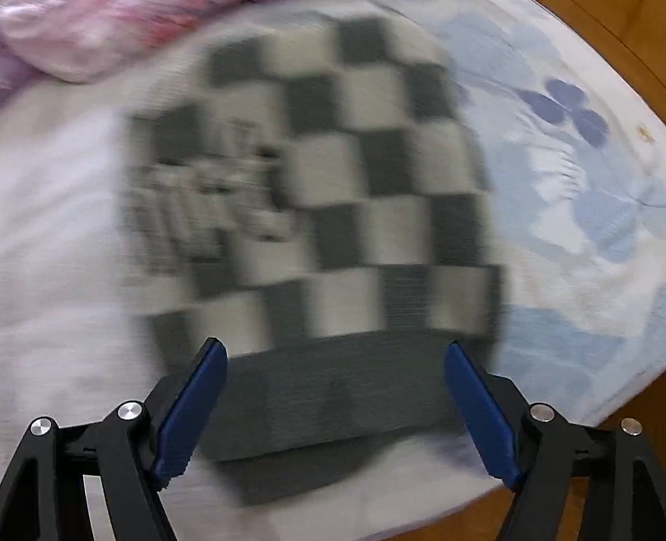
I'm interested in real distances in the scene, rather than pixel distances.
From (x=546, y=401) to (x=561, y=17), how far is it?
765mm

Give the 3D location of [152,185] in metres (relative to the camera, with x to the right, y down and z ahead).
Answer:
(-0.122, -0.057, 0.203)

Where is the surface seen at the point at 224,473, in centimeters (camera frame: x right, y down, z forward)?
(-8.5, 16.0, 22.4)

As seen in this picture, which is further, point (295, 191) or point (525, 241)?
point (525, 241)

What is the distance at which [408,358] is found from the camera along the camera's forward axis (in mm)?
229

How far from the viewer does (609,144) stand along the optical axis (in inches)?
13.41

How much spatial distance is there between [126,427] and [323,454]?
19.3 centimetres

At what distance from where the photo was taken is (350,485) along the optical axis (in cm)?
22.4

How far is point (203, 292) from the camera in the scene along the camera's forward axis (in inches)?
8.58

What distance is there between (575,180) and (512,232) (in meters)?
0.135

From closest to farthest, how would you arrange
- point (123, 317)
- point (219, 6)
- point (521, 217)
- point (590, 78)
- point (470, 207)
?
point (470, 207), point (123, 317), point (521, 217), point (590, 78), point (219, 6)

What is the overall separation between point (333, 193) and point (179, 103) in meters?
0.127

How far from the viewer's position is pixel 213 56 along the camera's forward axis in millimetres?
194

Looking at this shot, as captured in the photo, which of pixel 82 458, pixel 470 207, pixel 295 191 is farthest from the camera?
pixel 295 191

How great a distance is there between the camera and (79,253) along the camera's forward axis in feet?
0.978

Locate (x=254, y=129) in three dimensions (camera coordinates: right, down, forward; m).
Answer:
(-0.053, -0.094, 0.210)

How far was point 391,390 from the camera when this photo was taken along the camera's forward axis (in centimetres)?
22.2

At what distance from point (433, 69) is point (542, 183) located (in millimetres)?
206

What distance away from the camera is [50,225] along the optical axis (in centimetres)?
31.4

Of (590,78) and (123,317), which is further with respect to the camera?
(590,78)

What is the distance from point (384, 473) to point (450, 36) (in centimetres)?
58.6

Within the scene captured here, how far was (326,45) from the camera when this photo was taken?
20.4cm
